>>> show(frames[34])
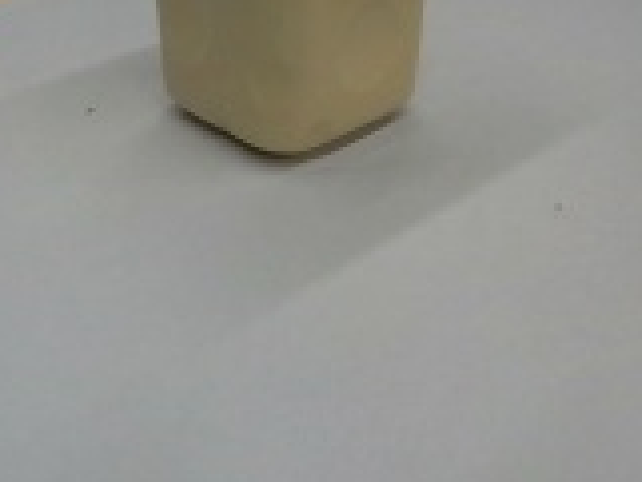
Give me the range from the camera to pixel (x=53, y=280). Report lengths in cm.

25.8 centimetres

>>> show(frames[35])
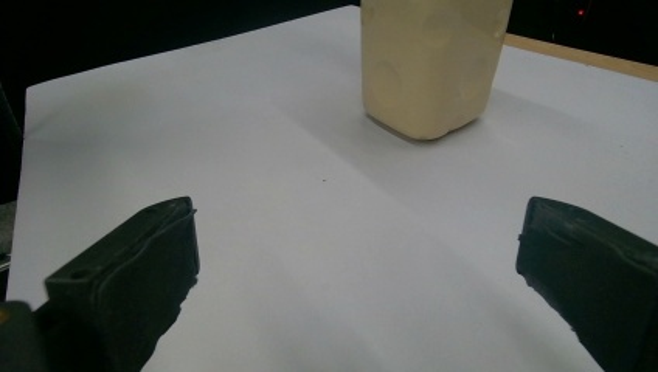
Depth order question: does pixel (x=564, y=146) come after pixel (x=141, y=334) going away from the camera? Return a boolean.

True

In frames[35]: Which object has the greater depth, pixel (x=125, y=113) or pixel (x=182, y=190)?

Pixel (x=125, y=113)

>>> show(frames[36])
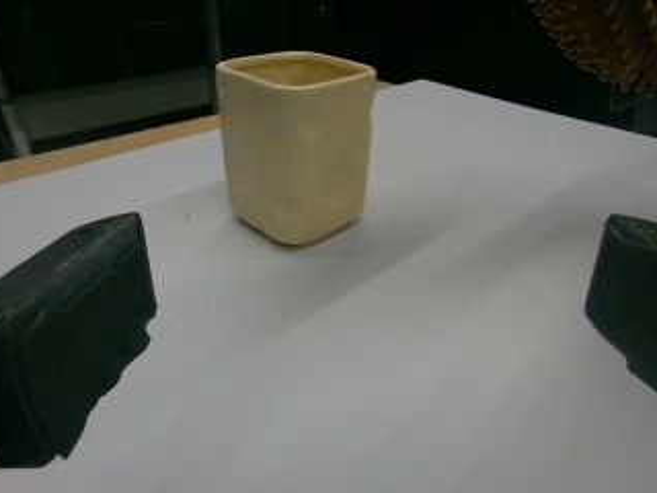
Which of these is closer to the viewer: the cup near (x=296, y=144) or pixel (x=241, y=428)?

Pixel (x=241, y=428)

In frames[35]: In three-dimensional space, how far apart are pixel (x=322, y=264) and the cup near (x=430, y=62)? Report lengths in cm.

14.2 centimetres

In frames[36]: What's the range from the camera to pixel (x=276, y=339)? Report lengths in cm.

23.4 centimetres

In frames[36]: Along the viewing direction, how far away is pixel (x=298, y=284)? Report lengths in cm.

27.4 centimetres

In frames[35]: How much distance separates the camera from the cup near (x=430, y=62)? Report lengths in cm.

21.2 centimetres

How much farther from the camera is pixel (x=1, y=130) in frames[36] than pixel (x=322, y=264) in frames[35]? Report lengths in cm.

121.7 centimetres

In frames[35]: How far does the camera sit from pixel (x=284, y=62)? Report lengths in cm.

40.7 centimetres

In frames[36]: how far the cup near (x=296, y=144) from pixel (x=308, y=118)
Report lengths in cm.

1.7 centimetres

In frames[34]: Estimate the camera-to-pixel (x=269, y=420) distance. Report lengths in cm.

21.9 centimetres

